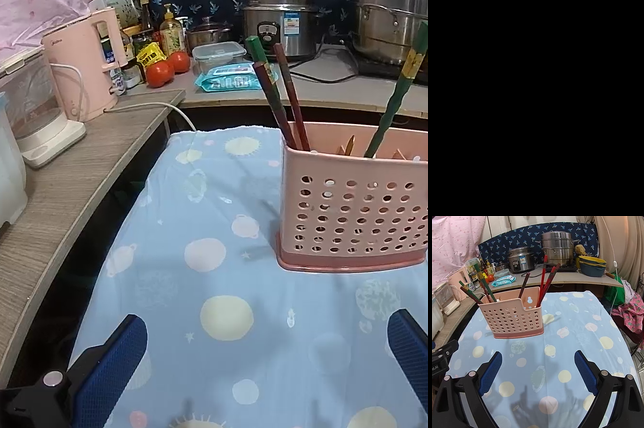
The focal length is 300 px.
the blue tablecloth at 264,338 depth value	26.3 centimeters
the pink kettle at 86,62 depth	56.1 centimeters
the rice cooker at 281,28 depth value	74.4 centimeters
